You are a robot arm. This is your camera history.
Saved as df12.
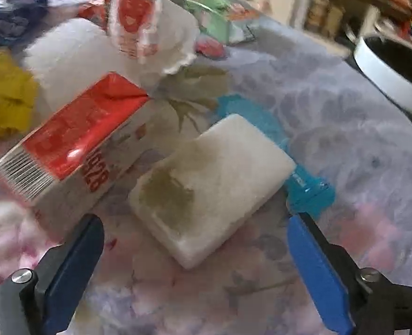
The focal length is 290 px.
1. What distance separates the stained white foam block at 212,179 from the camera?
16.2 centimetres.
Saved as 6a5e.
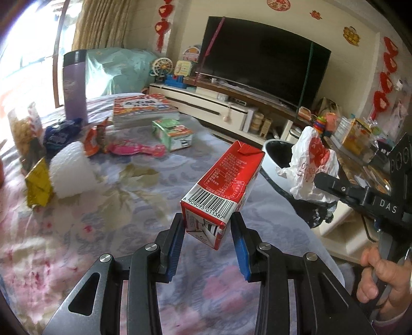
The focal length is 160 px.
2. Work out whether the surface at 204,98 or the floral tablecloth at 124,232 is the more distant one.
The surface at 204,98.
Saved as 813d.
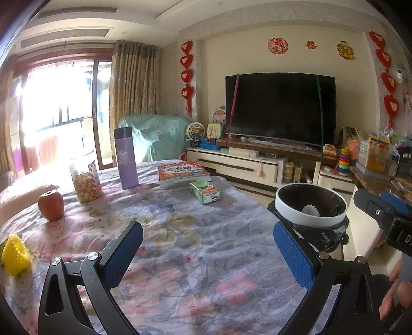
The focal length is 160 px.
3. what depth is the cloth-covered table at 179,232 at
28.5 centimetres.
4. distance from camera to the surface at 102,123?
201.1 centimetres.
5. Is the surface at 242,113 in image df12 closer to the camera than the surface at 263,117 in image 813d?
Yes.
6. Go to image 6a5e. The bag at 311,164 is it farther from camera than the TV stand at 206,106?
No.
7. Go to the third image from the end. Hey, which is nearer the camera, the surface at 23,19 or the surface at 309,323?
The surface at 309,323.
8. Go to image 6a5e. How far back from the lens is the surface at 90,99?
42.0 centimetres.
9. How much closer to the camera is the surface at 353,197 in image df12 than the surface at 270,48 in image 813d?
108.0 centimetres.
